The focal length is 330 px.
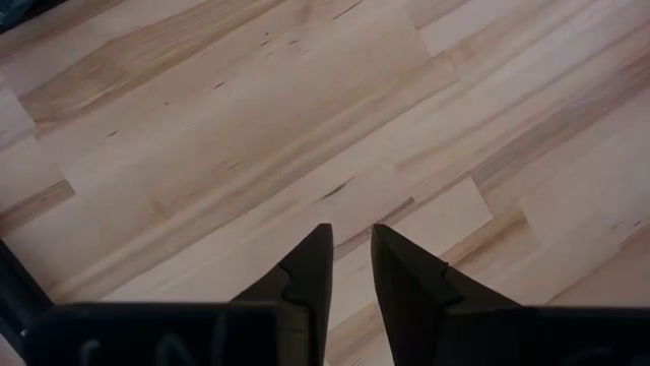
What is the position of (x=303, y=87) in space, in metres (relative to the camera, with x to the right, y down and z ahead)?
(-0.018, -0.073, 0.242)

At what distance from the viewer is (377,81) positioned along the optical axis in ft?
0.822

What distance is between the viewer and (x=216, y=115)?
0.234 metres

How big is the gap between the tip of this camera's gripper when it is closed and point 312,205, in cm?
14.1

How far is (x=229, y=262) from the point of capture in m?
0.242

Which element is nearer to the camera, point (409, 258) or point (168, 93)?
point (409, 258)

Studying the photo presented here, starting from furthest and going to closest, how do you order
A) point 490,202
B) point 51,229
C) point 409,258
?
1. point 490,202
2. point 51,229
3. point 409,258

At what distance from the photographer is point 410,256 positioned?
0.081 m

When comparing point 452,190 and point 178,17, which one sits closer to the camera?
point 178,17

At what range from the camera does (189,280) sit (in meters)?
0.238

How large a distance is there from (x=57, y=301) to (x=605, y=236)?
44.4 cm

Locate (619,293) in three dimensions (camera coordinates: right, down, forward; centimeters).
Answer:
(26.9, 9.8, 30.0)

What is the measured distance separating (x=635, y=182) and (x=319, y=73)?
0.299m

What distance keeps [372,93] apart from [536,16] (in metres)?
0.155

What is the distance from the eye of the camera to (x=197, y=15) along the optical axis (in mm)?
227

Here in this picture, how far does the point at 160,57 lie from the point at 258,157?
95 millimetres

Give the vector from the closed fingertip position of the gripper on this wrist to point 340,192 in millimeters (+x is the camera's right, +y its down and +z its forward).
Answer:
(0, -15, 142)

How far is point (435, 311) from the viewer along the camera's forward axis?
6.1 centimetres

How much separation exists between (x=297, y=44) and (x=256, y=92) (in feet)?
0.151

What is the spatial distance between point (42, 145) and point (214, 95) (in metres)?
0.118

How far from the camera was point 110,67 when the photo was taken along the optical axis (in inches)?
8.68

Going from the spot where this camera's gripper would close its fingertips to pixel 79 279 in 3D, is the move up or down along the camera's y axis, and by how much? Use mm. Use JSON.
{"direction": "down", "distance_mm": 45}

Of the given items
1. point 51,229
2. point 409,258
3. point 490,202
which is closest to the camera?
point 409,258

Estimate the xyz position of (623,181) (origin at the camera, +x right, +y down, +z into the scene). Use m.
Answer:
(0.266, -0.005, 0.292)

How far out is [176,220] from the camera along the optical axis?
0.767 feet

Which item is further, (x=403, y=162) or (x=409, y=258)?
(x=403, y=162)

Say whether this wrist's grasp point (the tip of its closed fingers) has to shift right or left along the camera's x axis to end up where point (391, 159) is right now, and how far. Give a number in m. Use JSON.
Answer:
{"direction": "right", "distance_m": 0.040}
